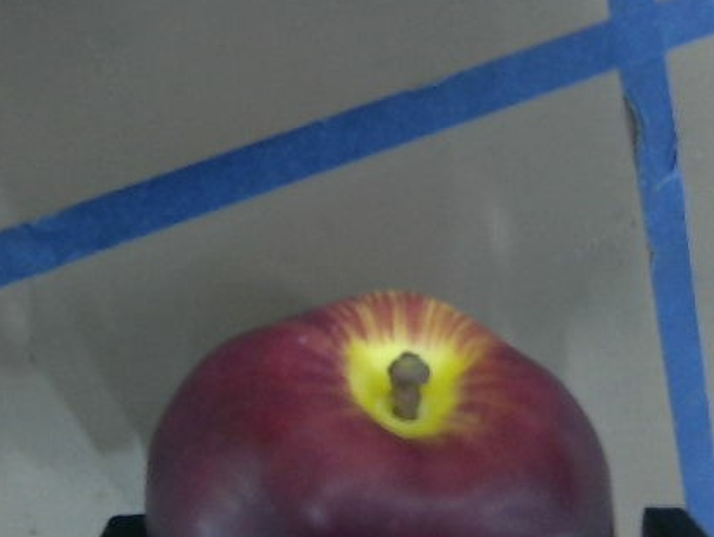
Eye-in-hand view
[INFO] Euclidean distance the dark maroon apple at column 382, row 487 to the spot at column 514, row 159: 7.4 centimetres
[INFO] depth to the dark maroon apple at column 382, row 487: 12.1 centimetres
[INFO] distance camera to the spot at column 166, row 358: 15.7 centimetres
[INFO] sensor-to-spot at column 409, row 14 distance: 14.6 centimetres
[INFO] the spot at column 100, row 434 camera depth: 15.9 centimetres
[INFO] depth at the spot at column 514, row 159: 16.2 centimetres
